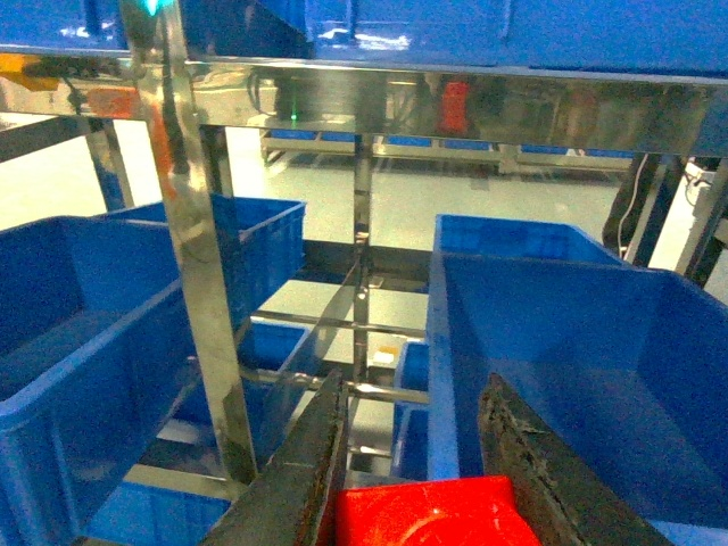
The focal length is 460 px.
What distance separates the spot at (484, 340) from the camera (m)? ~0.721 m
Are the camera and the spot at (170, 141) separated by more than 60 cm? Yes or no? No
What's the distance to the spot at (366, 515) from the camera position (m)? ~0.074 m
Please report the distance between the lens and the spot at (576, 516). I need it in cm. ~6.2 cm
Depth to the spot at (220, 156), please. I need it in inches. ~12.8 in
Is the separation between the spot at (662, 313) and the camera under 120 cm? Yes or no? Yes
